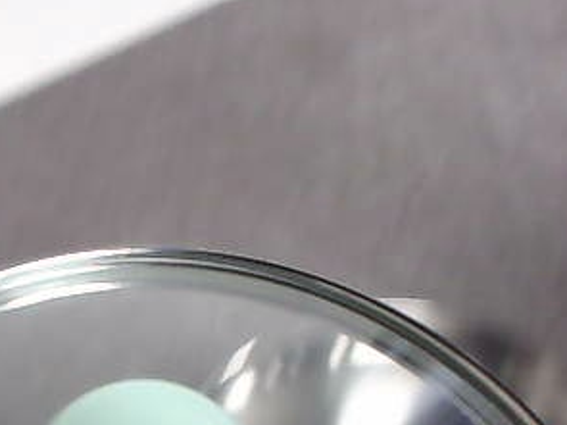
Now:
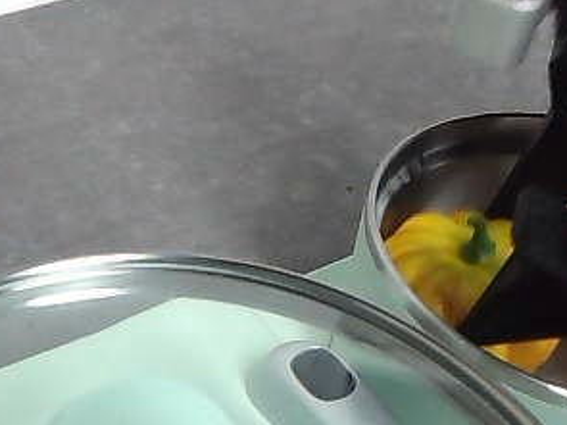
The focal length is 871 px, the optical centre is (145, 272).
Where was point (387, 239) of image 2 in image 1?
out of view
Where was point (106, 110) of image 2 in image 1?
out of view
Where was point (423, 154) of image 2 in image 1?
hidden
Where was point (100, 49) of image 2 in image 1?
out of view
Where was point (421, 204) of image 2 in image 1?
out of view
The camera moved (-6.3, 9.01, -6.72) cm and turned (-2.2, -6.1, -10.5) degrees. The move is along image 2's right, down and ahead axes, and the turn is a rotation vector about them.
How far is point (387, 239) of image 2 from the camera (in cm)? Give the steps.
In image 1: out of view, so can't triangulate
Depth by eye ≈ 34.8 cm
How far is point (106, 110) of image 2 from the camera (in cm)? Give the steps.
In image 1: out of view, so can't triangulate
Depth by eye ≈ 60.4 cm
